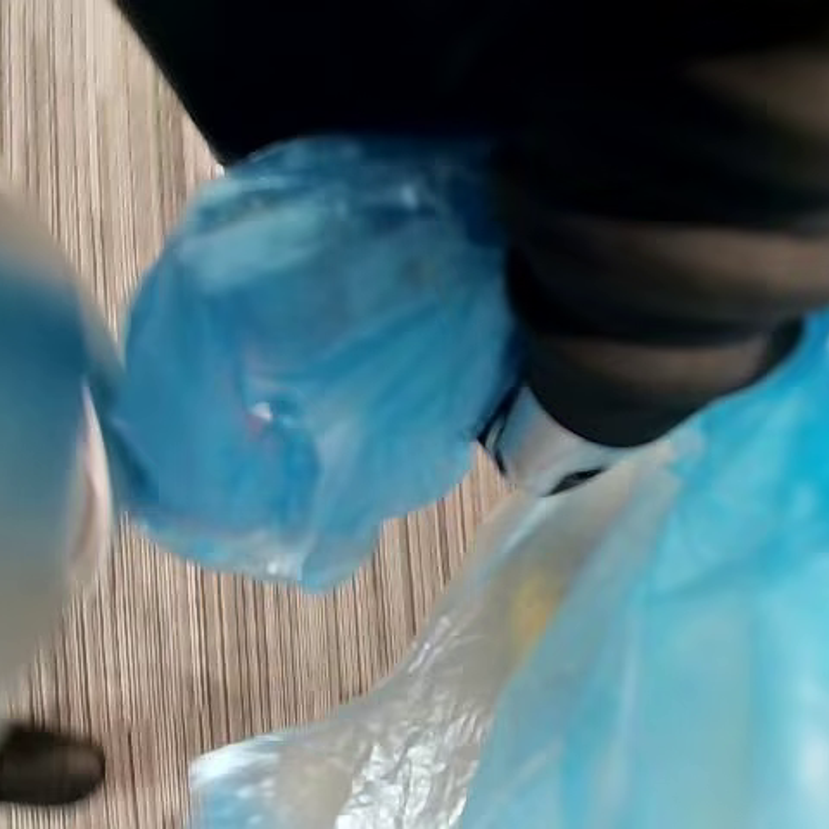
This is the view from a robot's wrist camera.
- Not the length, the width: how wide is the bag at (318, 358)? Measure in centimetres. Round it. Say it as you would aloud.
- six centimetres
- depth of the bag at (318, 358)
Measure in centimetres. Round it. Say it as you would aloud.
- seven centimetres
